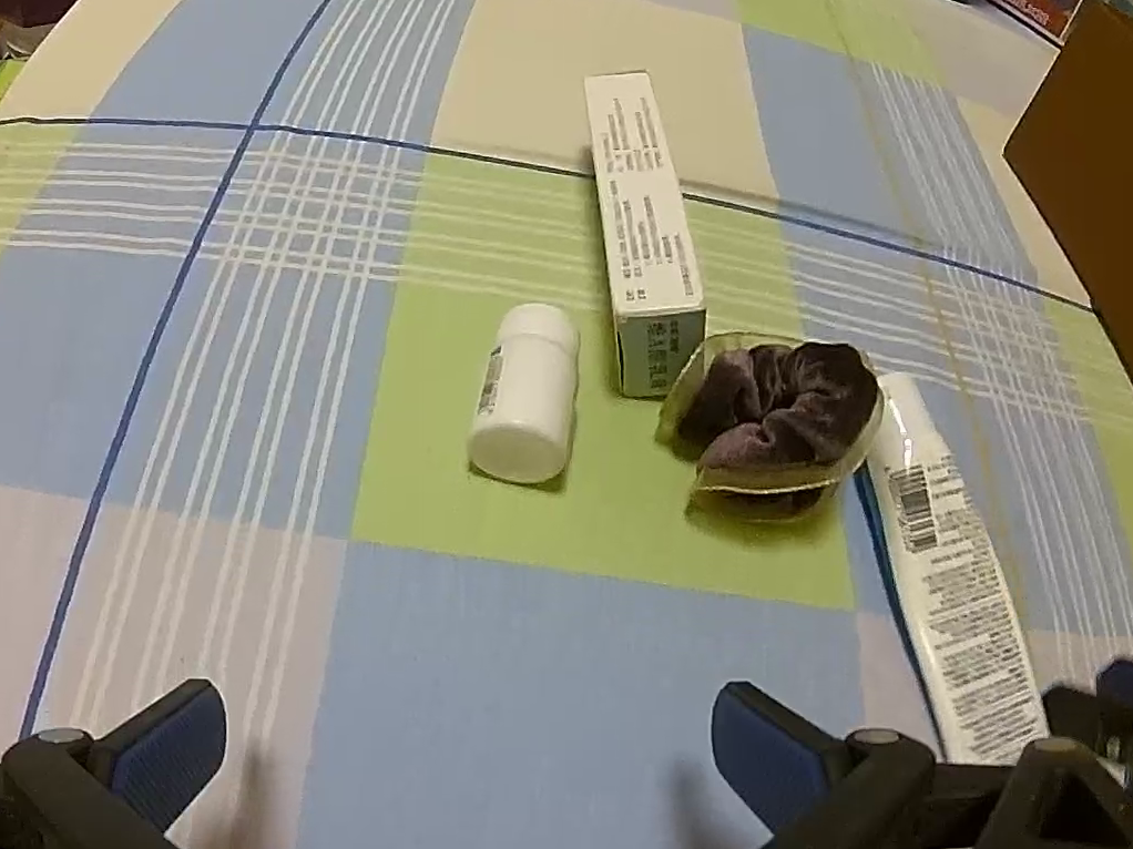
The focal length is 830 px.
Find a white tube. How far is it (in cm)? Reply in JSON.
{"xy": [943, 562], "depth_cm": 21.9}
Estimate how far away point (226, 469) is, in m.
0.224
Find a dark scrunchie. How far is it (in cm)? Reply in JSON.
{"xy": [777, 429], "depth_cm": 20.5}
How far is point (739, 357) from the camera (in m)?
0.225
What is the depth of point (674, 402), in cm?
22.7
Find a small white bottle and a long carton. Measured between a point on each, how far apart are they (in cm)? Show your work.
Small white bottle: pixel (524, 394), depth ≈ 21.7 cm
Long carton: pixel (644, 229), depth ≈ 23.6 cm
Difference in the image plane ≈ 6.5 cm
Depth difference = 23.6 - 21.7 = 1.9 cm
Total distance = sqrt(difference in the image plane^2 + depth difference^2) = sqrt(6.5^2 + 1.9^2) = 6.8 cm
